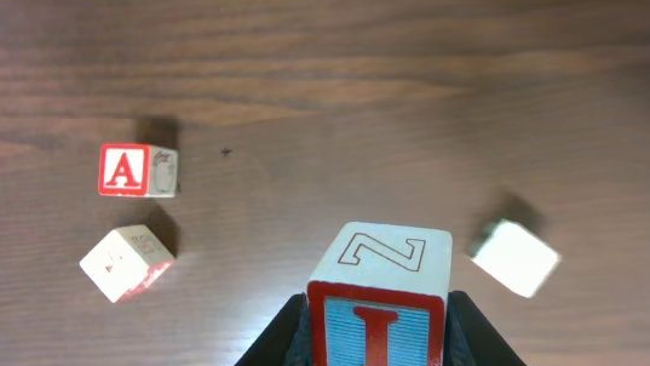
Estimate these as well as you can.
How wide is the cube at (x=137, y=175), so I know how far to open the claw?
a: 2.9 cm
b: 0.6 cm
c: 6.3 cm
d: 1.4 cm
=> a: 2.9 cm
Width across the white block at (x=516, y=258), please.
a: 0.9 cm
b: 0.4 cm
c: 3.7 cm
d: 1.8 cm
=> c: 3.7 cm
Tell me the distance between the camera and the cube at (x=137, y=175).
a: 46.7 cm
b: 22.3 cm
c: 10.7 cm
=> b: 22.3 cm
